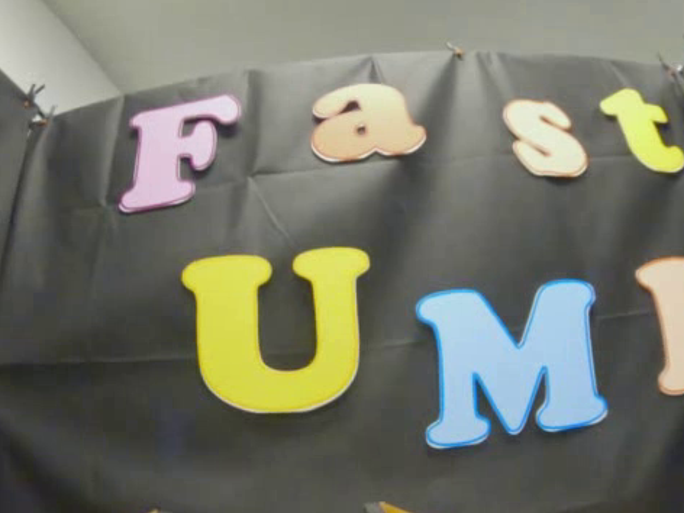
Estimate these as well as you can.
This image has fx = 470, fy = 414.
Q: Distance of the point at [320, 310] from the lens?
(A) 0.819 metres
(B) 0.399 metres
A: A
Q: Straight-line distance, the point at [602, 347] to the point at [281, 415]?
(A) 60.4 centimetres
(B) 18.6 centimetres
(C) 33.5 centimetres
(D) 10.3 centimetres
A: A
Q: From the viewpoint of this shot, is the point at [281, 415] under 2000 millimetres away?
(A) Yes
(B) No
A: A
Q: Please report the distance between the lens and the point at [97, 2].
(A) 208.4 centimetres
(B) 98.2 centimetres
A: A
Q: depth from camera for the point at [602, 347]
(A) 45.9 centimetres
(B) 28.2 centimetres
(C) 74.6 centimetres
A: C
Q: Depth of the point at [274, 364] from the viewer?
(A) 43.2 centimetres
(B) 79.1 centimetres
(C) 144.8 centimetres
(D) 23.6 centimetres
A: B
